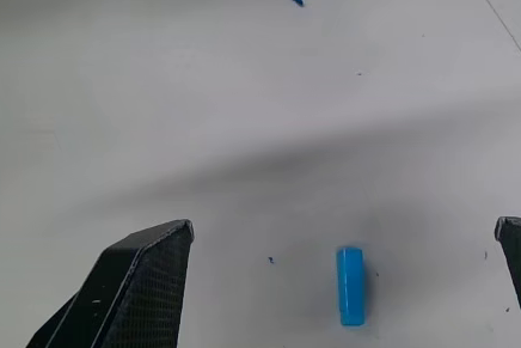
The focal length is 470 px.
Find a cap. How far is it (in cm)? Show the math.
Position in the image: (351, 285)
Endpoints: (350, 248), (350, 327)
Size in the image = 327 − 248 = 79 px
Actual size ≈ 3.6 cm
Depth = focal length × actual size / size in the image = 470 × 3.6 / 79 = 21.4 cm
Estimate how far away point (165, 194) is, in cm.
20.8
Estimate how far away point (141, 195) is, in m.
0.20
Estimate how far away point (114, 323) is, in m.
0.06
